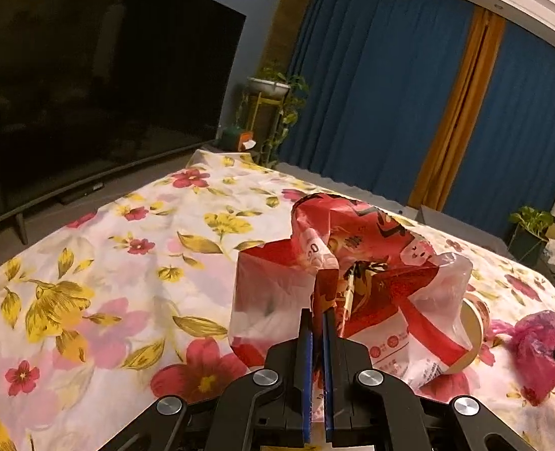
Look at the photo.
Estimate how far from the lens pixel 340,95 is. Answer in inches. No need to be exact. Depth: 116 inches.
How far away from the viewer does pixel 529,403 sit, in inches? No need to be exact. The camera is 7 inches from pixel 529,403.
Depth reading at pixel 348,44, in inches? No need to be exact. Its depth is about 107 inches.
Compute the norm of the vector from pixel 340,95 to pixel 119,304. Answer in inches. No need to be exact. Looks like 124 inches.
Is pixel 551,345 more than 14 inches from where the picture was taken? no
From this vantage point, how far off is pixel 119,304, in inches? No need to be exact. About 9 inches from the camera.
